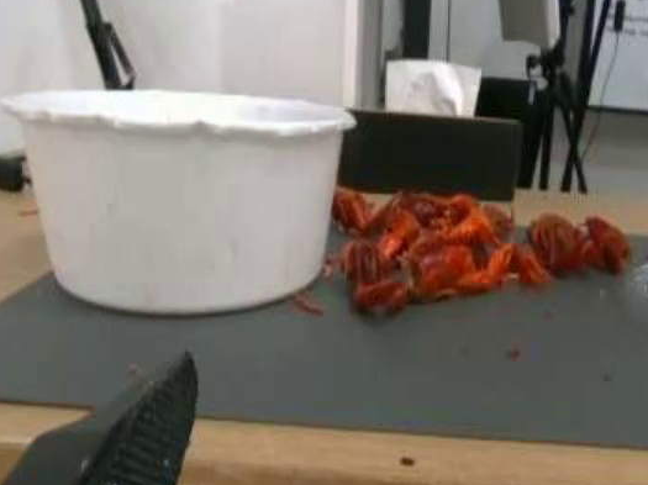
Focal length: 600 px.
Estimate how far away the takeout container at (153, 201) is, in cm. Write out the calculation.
Physical span ~ 18.0 cm
Opposite edges: (37, 201), (330, 201)
Span in the image = 330 - 37 = 293 px
Depth = focal length * physical span / span in the image = 600 * 18.0 / 293 = 36.9 cm
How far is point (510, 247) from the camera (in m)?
0.471
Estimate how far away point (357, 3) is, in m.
0.816
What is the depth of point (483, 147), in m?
0.757
